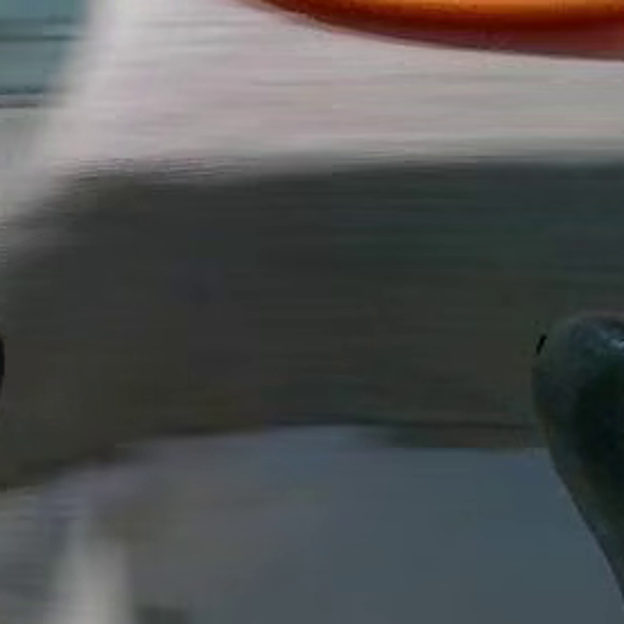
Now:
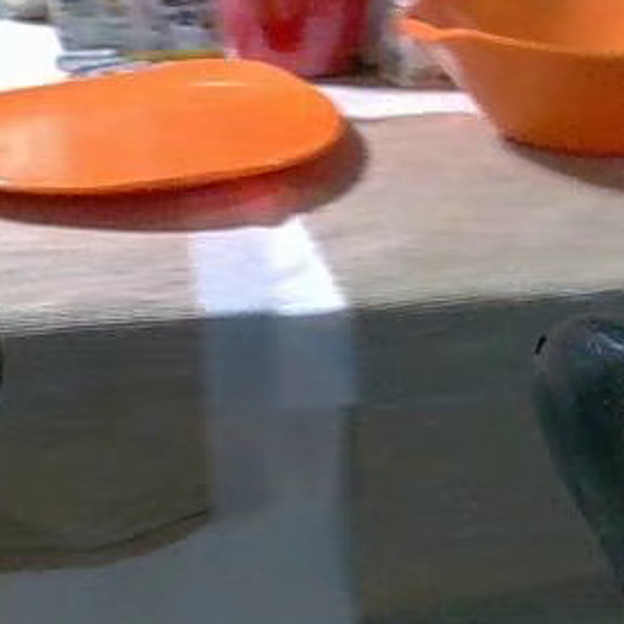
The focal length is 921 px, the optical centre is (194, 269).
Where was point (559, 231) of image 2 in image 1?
out of view
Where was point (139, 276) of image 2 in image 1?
out of view
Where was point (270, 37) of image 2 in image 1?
out of view
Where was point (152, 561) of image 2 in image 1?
out of view
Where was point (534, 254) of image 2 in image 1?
out of view
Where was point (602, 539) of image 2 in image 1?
on the gripper
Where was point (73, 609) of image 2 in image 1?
[521, 485]
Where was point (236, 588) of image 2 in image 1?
out of view
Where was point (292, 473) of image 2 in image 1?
out of view
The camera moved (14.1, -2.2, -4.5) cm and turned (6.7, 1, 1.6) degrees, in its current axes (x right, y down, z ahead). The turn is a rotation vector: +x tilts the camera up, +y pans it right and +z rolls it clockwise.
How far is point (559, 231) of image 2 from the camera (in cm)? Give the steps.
In image 1: out of view, so can't triangulate
Depth ≈ 31.5 cm
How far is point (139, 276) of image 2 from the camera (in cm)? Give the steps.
In image 1: out of view, so can't triangulate
Depth ≈ 30.1 cm
